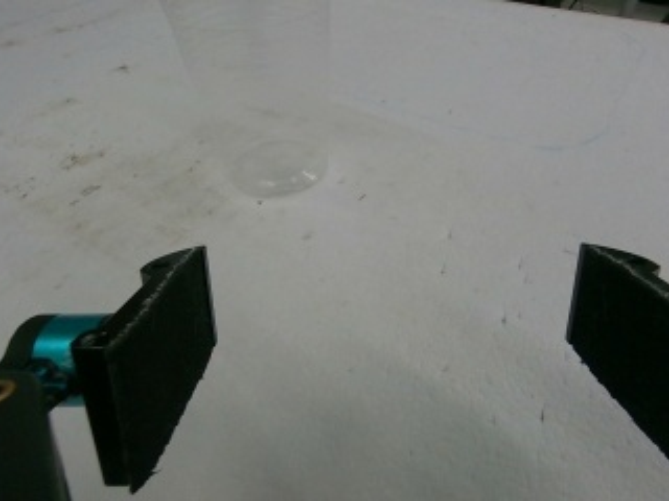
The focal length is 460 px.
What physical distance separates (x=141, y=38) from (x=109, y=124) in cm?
13.5

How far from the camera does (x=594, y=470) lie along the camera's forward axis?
11.4 cm

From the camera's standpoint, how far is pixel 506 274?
16.2 cm

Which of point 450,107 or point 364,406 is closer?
point 364,406

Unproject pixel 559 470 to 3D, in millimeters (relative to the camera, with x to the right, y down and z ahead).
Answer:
(58, 57, 115)

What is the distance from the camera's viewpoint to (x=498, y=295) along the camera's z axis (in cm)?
15.6

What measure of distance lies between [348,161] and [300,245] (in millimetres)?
60

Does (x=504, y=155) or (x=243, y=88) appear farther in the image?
(x=504, y=155)

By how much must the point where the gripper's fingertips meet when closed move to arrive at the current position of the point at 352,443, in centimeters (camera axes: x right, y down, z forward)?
(-0.6, 4.6, 1.1)

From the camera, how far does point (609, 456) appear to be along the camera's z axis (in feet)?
0.382

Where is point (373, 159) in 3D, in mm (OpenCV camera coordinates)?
(19, -44, 218)

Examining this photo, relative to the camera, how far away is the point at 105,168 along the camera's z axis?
225 millimetres

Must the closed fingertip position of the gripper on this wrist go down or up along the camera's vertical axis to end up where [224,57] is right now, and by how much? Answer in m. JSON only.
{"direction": "up", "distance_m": 0.073}

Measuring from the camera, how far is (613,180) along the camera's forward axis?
196 millimetres

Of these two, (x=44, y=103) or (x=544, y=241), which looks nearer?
(x=544, y=241)

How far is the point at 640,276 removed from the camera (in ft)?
0.255

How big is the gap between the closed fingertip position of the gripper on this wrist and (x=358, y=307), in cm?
4.6

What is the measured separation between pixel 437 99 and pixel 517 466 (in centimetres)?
20.0

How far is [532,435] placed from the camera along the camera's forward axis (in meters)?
0.122

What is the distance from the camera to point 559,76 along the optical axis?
269 millimetres

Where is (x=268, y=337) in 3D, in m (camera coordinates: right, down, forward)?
(-0.021, 0.028, 0.149)

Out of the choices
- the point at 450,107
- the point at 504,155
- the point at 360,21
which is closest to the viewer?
the point at 504,155

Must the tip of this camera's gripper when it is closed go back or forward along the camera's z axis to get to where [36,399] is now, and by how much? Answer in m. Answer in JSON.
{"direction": "back", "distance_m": 0.055}

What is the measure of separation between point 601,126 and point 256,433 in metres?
0.220

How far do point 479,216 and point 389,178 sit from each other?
0.146 ft

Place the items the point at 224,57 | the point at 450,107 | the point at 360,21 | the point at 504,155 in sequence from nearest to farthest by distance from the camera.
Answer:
1. the point at 224,57
2. the point at 504,155
3. the point at 450,107
4. the point at 360,21

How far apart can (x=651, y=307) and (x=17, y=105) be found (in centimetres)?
33.8
